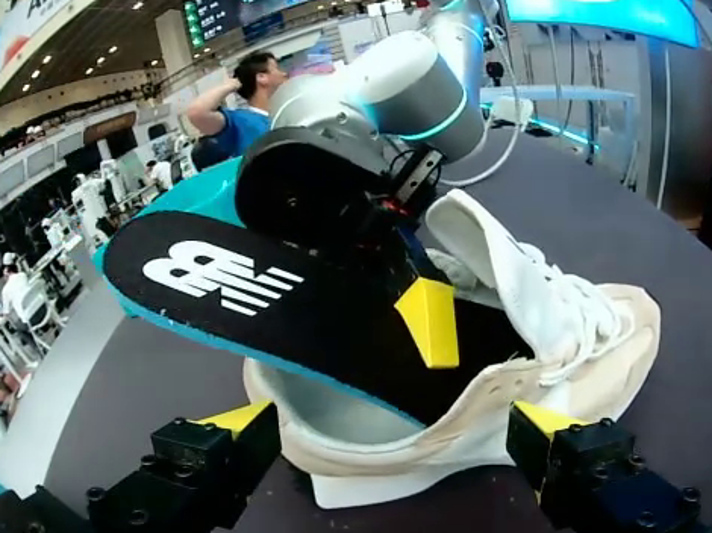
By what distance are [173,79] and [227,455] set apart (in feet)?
28.540

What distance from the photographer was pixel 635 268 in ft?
0.849

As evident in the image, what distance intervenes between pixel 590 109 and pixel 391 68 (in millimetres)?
3181

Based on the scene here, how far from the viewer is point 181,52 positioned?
554.6 cm

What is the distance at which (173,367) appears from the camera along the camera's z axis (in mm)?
343

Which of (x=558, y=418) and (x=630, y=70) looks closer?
(x=558, y=418)

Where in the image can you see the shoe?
[580, 338]

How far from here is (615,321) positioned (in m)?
0.136

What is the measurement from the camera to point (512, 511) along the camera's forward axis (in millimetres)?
135

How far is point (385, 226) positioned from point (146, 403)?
13.82 inches

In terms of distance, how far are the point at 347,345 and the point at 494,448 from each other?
105 mm

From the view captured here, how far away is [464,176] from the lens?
0.590 meters

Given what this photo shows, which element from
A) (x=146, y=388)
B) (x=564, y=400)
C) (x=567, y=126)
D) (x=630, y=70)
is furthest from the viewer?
(x=567, y=126)

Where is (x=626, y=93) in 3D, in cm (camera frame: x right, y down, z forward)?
(199.4, -140.3, 151.7)

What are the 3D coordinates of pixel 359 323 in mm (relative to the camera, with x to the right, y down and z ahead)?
(1, 23, 130)

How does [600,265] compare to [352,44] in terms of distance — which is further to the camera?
[352,44]

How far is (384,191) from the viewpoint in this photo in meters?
0.188

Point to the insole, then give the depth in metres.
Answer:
(262, 300), 0.111 metres

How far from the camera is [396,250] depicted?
0.546 feet
